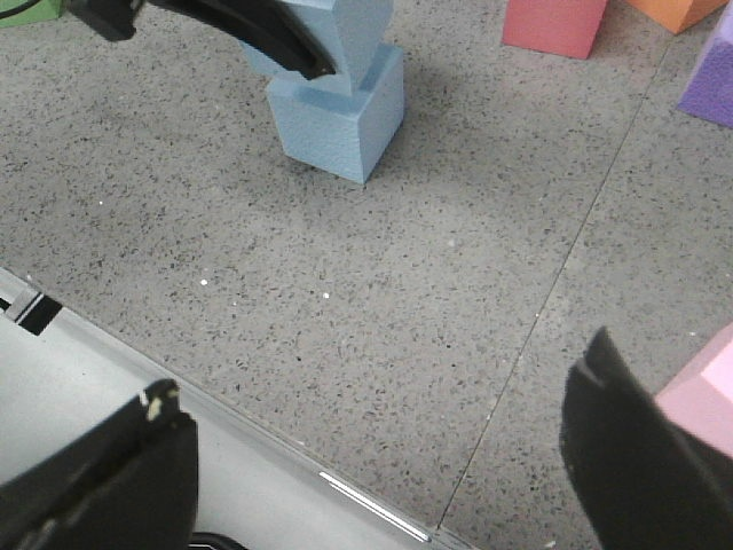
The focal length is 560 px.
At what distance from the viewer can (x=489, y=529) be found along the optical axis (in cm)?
26.1

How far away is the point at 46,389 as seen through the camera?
1.206 meters

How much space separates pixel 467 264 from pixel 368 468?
12.5 centimetres

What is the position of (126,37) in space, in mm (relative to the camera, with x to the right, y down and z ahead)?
(-93, -88, 223)

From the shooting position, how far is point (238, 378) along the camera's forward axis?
30.2 cm

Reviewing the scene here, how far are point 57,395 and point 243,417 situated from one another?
1091 millimetres

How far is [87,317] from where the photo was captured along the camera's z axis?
1.068 feet

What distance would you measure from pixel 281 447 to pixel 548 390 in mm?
140

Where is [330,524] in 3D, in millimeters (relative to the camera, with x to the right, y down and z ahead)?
(-60, 483, 1046)

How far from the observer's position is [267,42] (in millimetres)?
253

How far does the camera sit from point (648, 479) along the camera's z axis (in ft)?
0.275

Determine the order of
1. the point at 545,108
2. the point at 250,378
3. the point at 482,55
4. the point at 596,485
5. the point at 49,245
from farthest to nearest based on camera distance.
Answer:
the point at 482,55, the point at 545,108, the point at 49,245, the point at 250,378, the point at 596,485

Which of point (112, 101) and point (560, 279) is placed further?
point (112, 101)

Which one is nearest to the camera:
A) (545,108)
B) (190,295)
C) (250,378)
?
(250,378)

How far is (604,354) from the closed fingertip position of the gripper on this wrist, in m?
0.050

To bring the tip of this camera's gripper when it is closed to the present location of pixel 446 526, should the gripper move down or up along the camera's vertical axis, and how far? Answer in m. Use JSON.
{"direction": "down", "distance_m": 0.090}

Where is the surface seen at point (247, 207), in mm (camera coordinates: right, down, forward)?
(-72, -34, 353)

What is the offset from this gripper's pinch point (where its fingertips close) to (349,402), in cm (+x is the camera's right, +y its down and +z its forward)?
(-1.0, 4.1, 17.6)

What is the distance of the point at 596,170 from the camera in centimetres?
34.8

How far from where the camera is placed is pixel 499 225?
33.5 centimetres

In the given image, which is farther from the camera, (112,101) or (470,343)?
(112,101)

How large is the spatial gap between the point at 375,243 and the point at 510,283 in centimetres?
8.1

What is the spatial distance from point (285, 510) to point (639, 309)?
3.036 ft

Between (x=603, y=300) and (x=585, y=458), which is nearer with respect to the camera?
(x=585, y=458)

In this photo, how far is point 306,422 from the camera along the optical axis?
28.9 cm

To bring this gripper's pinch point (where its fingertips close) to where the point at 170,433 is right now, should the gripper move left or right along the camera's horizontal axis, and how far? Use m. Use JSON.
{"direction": "left", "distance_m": 0.038}
